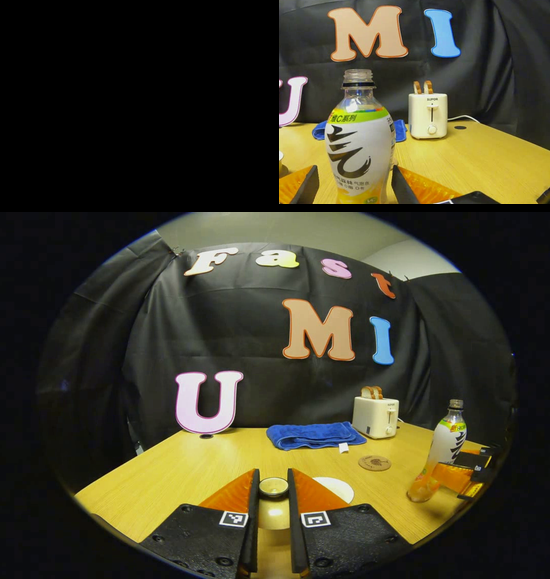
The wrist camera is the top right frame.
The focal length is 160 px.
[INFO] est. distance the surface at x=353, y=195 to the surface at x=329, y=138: 2.5in
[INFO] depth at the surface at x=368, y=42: 25.1in
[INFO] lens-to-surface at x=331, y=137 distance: 3.8in
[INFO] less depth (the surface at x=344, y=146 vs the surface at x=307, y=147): the surface at x=344, y=146
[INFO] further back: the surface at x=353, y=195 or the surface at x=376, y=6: the surface at x=376, y=6
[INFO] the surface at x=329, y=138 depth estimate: 3.8in
